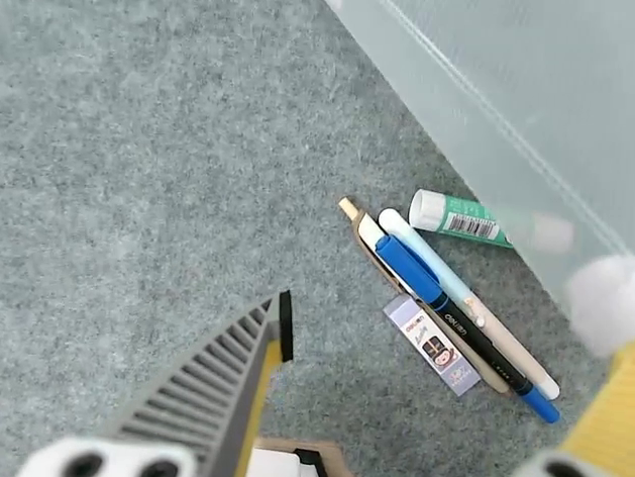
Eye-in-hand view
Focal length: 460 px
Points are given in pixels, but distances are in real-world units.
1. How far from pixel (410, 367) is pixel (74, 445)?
20.7 centimetres
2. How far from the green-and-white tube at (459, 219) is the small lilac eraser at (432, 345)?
6.5 centimetres
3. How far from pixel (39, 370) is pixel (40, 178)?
9.8 centimetres
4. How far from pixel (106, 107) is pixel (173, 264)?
8.4 centimetres
